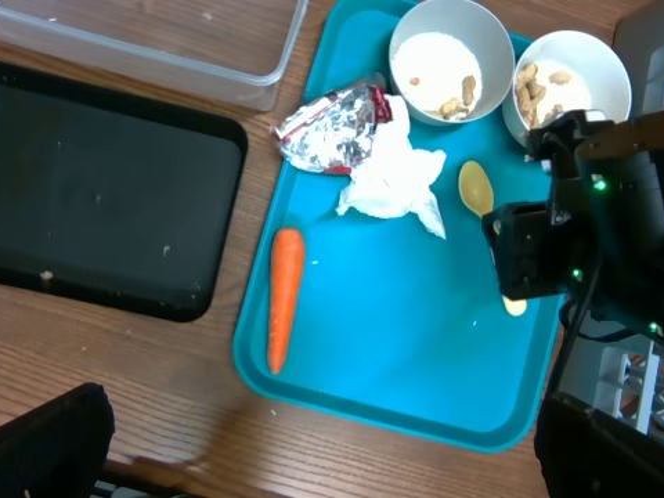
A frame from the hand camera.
between the foil wrapper and the black tray seen at (75, 187), the smaller one irl is the foil wrapper.
Looking at the image, the carrot is positioned relative to the black tray seen at (75, 187) in this vertical direction: down.
The foil wrapper is the target; the vertical direction the carrot needs to travel in the image is up.
For the black tray seen at (75, 187) to get to the foil wrapper, it must be dragged across the image to the right.
